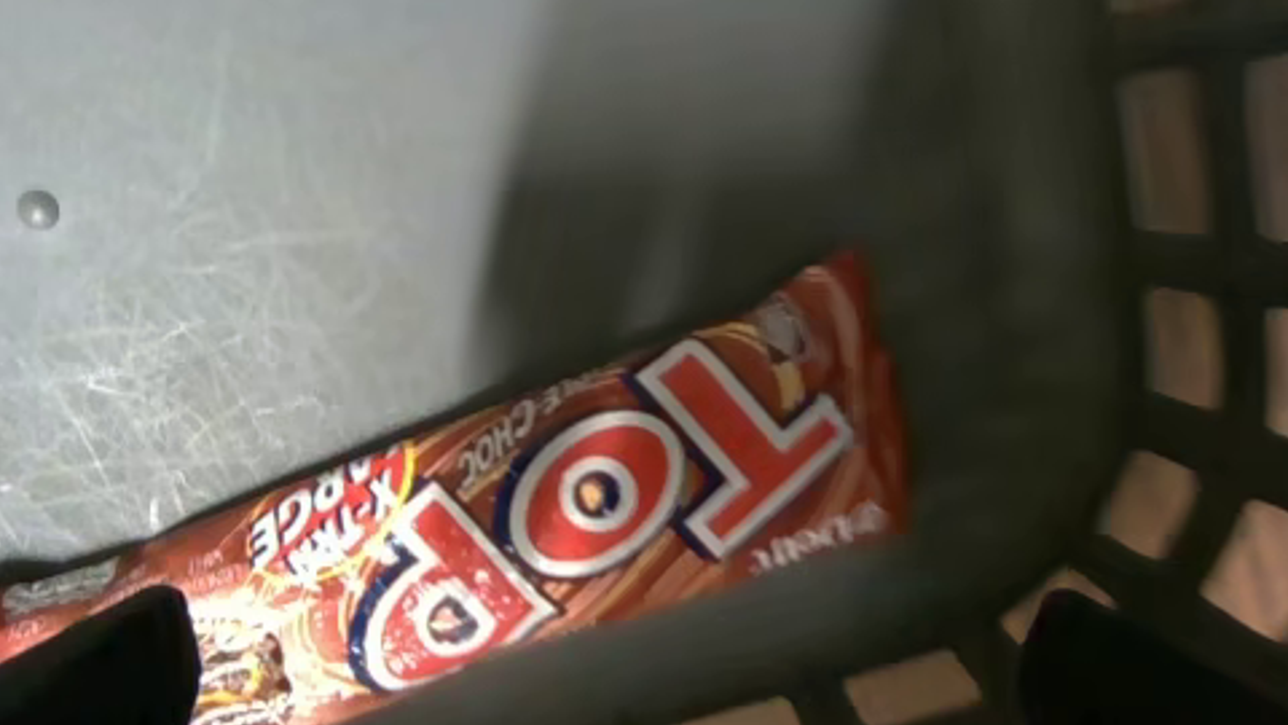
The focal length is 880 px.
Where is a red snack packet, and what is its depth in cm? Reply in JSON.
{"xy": [699, 463], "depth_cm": 15.4}
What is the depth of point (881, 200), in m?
0.156
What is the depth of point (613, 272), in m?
0.155
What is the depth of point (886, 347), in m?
0.160
